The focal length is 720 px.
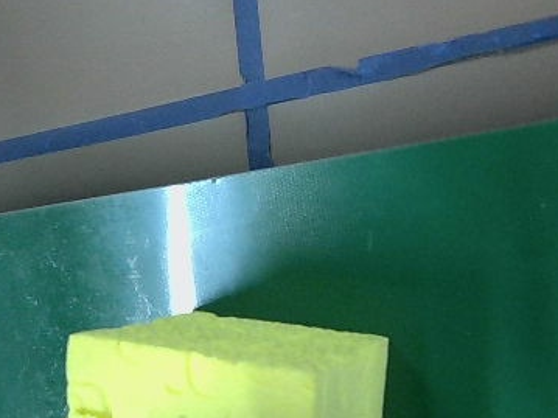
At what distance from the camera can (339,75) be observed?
0.268 metres

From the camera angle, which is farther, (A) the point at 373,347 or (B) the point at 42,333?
(B) the point at 42,333

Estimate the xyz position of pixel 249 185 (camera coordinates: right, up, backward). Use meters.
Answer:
(-0.008, 0.006, -0.203)

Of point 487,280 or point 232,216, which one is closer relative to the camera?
point 487,280

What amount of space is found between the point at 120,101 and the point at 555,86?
6.56 inches

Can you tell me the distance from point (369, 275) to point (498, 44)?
10.6 centimetres

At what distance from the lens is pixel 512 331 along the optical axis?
0.580ft

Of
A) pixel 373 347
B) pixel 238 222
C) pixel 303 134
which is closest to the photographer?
pixel 373 347

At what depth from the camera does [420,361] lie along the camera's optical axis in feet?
0.603

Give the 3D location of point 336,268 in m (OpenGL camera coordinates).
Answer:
(0.015, -0.016, -0.193)

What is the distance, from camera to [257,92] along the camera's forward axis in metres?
0.279

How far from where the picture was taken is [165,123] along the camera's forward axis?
293mm

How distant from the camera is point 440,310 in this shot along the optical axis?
0.600ft

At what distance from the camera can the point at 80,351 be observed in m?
0.160

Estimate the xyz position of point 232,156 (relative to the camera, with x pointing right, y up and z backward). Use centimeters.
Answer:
(-1.8, 2.1, -28.2)

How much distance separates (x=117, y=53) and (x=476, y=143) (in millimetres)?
174

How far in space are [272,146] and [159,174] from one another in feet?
0.164

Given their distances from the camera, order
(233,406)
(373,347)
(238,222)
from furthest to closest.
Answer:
(238,222), (373,347), (233,406)

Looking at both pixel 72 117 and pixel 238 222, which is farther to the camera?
pixel 72 117

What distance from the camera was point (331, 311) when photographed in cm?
19.3

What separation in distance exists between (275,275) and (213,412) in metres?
0.059

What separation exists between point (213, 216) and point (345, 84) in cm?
8.8

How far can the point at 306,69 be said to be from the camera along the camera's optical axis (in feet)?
0.894
